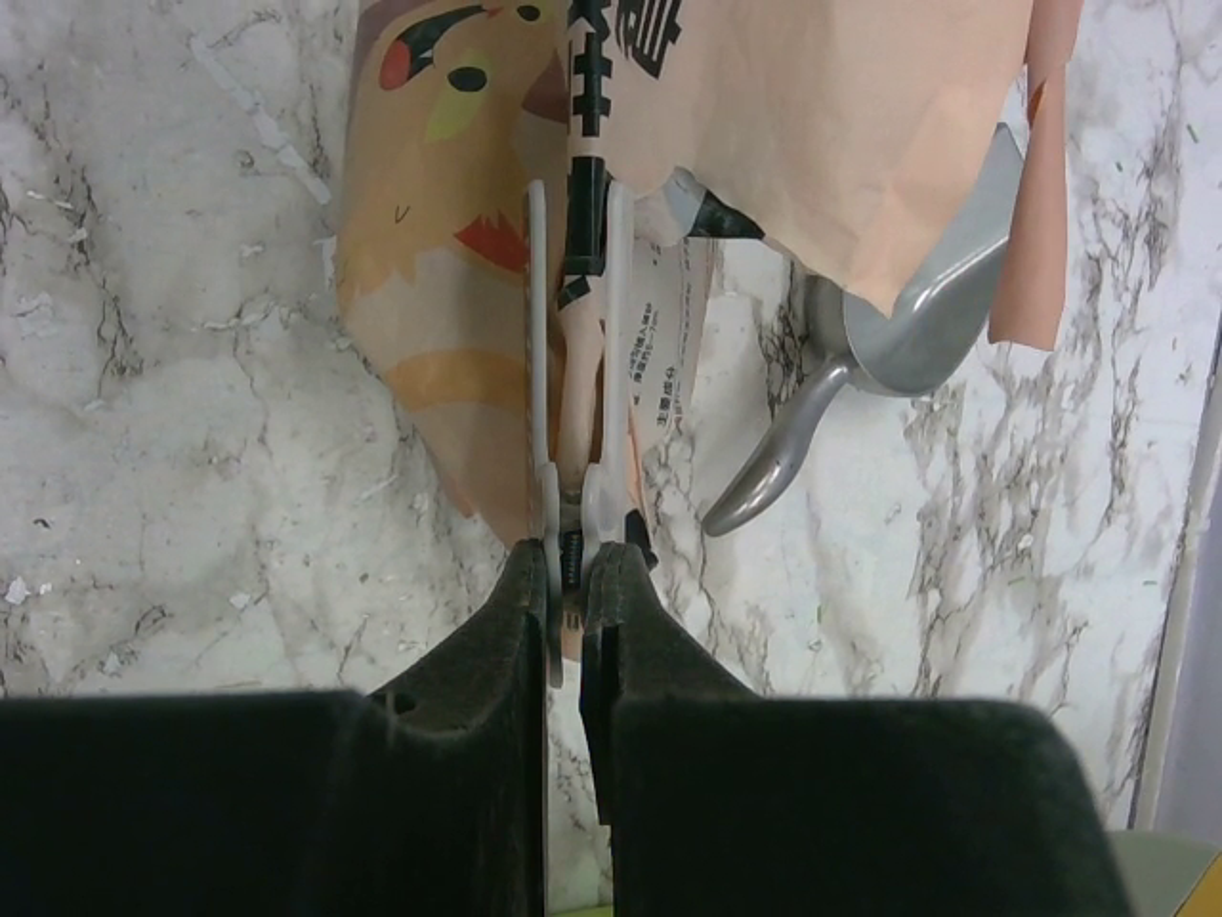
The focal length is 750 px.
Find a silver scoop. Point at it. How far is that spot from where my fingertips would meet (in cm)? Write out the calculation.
Where the fingertips would meet: at (580, 554), depth ~ 14.9 cm
Silver scoop: at (902, 354), depth ~ 35.2 cm
Forward = object depth - fingertip depth = 35.2 - 14.9 = 20.3 cm
Right of the fingertips ~ 14.2 cm
Down from the fingertips ~ -6.9 cm
Distance = sqrt(forward**2 + right**2 + down**2) = sqrt(20.3**2 + 14.2**2 + (-6.9)**2) = 25.7 cm
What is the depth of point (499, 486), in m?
0.185
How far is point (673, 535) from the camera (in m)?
0.339
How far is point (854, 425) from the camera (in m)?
0.370
